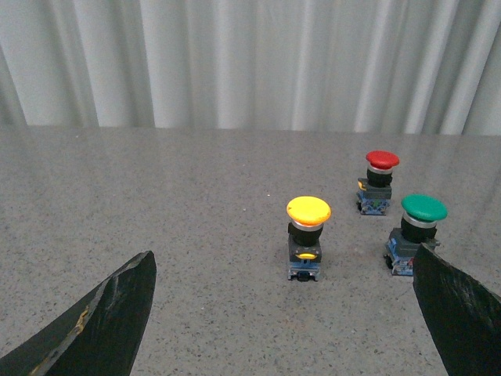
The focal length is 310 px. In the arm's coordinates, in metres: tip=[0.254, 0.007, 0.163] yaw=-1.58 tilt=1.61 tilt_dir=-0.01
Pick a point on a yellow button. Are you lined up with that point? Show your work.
Yellow button: pixel (308, 239)
Where the gripper would land if it went straight down: below the image
Error right in the image ≈ 0.045 m
Error up in the image ≈ 0.143 m
Image right, in the arm's axes = (cos(yaw), sin(yaw)) = (cos(-1.58), sin(-1.58)) = (-0.009, -1.000)
Image up, in the arm's axes = (-sin(yaw), cos(yaw)) = (1.000, -0.009)
Move = error right × image right + error up × image up = 0.045 × (-0.009, -1.000) + 0.143 × (1.000, -0.009) = (0.143, -0.046) m
Target = tip + move = (0.254, 0.007) + (0.143, -0.046) = (0.397, -0.039) m
Distance to move = √(0.143² + (-0.046)²) = 0.150 m
Lined up (within 0.02 m)? 0.150 ≥ 0.02, so no
